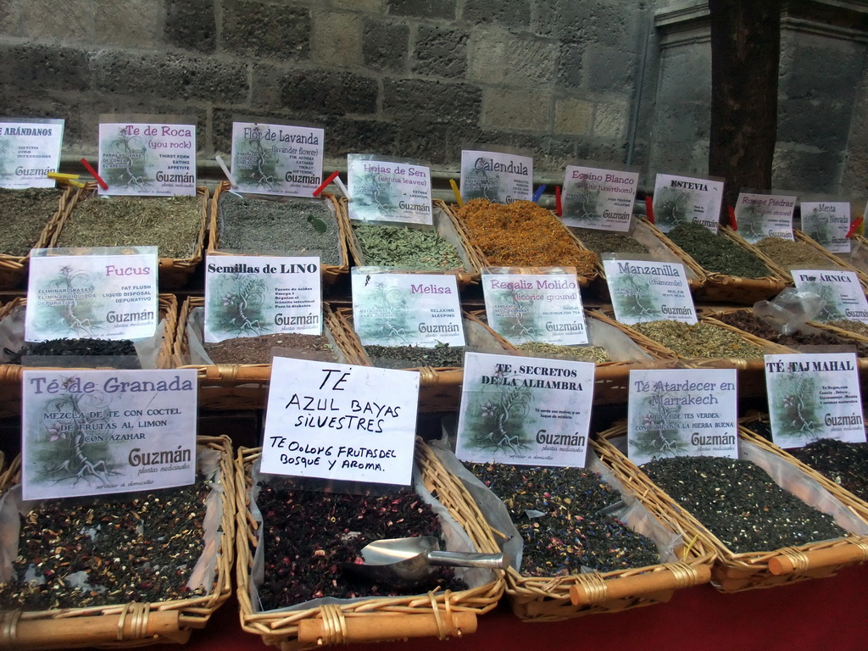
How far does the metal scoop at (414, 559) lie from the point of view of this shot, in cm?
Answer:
Roughly 94.7 cm from the viewpoint.
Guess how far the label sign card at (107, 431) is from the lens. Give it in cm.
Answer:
103.6 cm or so.
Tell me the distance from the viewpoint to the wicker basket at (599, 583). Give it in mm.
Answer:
It's 948 mm away.
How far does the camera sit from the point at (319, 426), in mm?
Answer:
Roughly 1092 mm.
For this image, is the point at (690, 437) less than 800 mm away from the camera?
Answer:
no
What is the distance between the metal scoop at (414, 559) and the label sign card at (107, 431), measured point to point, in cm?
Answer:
My estimate is 43.5 cm.
